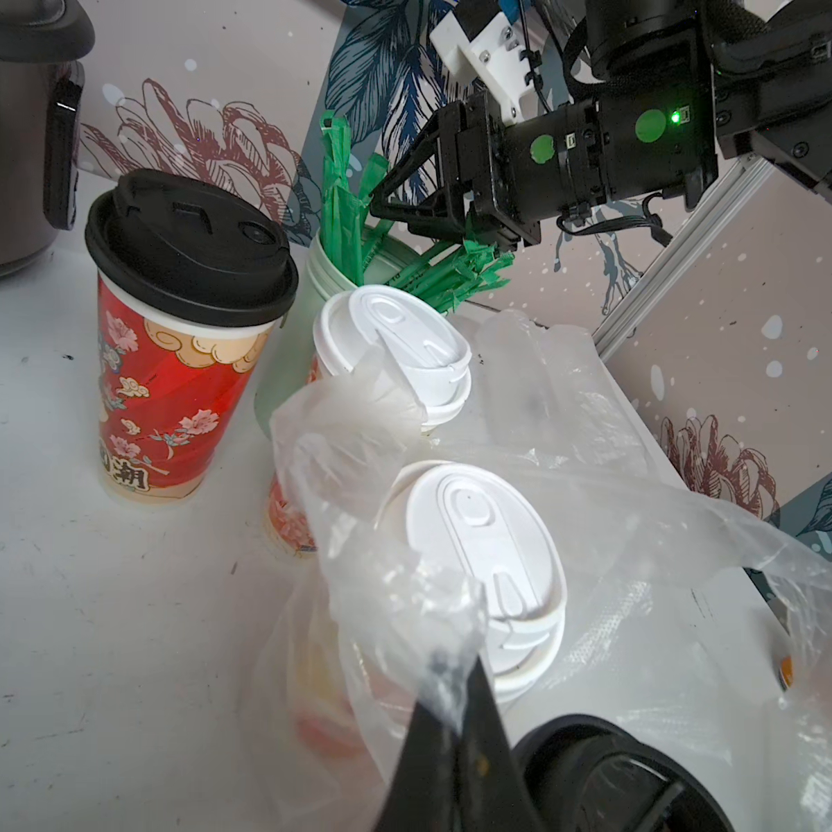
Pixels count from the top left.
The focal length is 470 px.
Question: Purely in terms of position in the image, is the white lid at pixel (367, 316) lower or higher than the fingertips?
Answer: higher

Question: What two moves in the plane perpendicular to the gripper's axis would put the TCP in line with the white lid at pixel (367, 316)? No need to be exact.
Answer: left 0.04 m, up 0.02 m

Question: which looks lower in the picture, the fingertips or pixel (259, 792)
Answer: pixel (259, 792)

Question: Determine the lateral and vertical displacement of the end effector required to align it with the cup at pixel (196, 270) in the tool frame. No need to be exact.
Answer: left 0.10 m, up 0.05 m

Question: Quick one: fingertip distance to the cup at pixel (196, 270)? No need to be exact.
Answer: 0.18 m

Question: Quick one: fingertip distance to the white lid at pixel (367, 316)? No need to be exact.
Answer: 0.17 m

